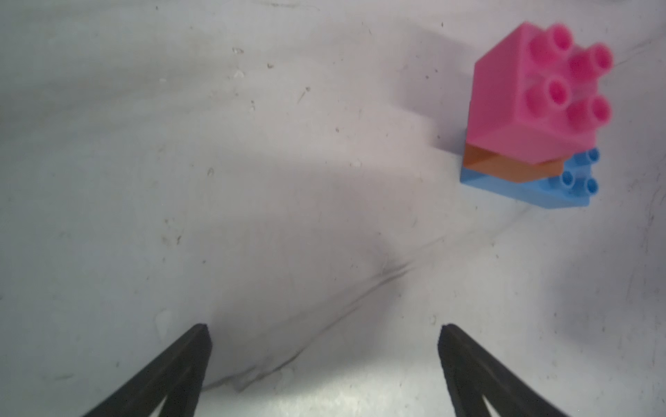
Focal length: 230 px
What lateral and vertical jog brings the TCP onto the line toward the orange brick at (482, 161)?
Right 6.6 centimetres, then up 5.8 centimetres.

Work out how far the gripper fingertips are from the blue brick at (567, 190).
13.8 centimetres.

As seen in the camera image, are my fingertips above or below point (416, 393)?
Above.

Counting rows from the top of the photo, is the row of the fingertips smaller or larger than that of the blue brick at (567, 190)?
Larger.

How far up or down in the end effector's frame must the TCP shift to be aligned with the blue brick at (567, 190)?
Up 4.0 centimetres.

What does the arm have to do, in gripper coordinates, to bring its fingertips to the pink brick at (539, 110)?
Right 6.2 centimetres, then up 8.0 centimetres, then forward 1.1 centimetres.

